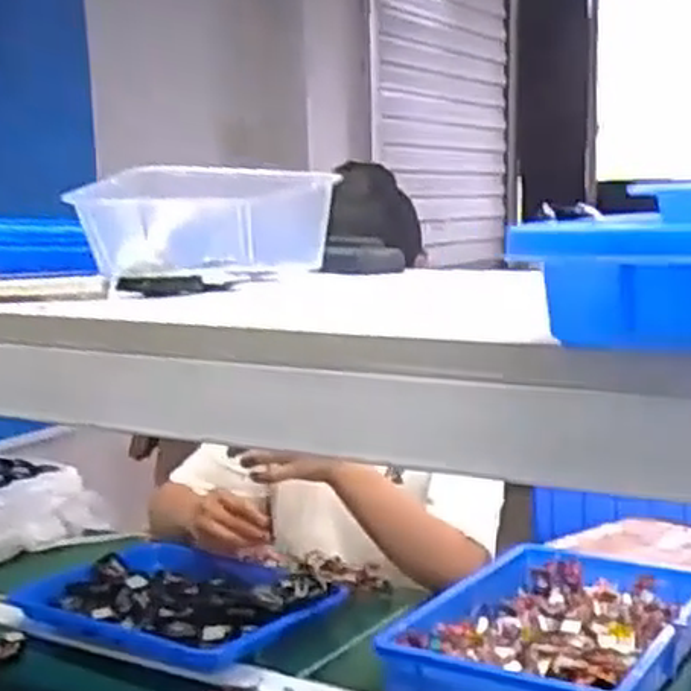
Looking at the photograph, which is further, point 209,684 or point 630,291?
point 209,684

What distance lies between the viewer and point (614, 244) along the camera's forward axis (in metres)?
0.345

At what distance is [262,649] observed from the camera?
1.031 metres

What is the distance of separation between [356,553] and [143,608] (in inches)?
13.26

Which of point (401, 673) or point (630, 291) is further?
point (401, 673)

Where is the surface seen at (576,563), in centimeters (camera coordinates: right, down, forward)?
(26.6, 25.2, 118.1)

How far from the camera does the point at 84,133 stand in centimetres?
256.4

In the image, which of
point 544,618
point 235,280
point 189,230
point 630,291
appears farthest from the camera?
point 544,618

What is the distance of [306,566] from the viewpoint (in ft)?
4.080

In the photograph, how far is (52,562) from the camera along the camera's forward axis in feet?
4.688

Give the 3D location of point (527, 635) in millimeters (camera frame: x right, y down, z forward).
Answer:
(178, 284, 1002)

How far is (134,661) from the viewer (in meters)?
1.003

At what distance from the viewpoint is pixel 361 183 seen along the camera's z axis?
1259 millimetres

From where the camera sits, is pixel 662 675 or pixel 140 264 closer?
pixel 140 264

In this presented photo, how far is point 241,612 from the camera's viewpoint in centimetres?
107.8

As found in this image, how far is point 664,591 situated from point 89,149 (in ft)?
6.192

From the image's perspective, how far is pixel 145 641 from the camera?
101.4 cm

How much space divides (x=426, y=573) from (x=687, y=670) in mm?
295

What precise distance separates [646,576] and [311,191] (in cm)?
67.7

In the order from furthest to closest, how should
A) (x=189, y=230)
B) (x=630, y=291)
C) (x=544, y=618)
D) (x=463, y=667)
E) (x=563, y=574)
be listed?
(x=563, y=574)
(x=544, y=618)
(x=463, y=667)
(x=189, y=230)
(x=630, y=291)

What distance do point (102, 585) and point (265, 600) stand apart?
0.192 metres

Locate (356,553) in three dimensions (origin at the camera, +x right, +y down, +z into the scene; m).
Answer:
(0.015, 0.272, 1.349)

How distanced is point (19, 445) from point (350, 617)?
109.2cm
